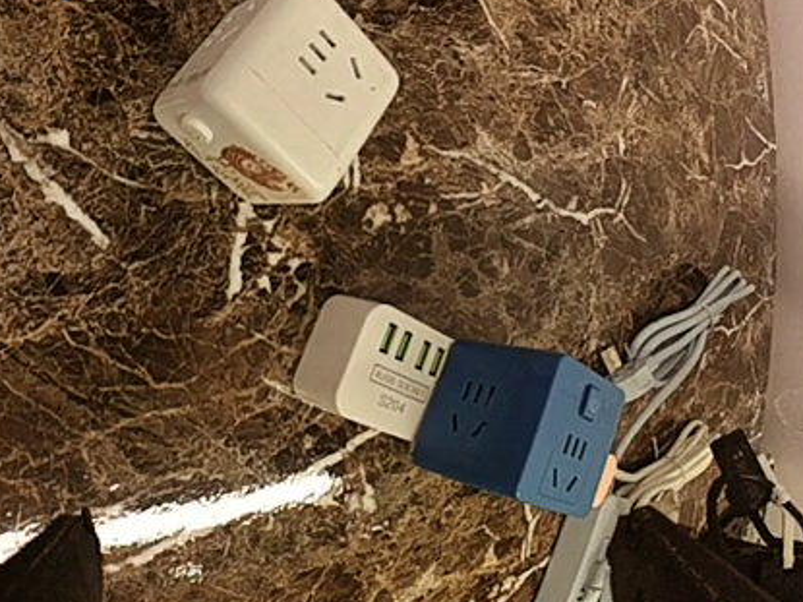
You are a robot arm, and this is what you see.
From where the picture was taken, the white cube socket near (277, 101) is about 8.0 inches away.
The physical width of the plug near (372, 362) comes out to 2.2 inches.
Of the plug near (372, 362) and the white rectangular power strip near (573, 581), the more distant from the viewpoint is the white rectangular power strip.
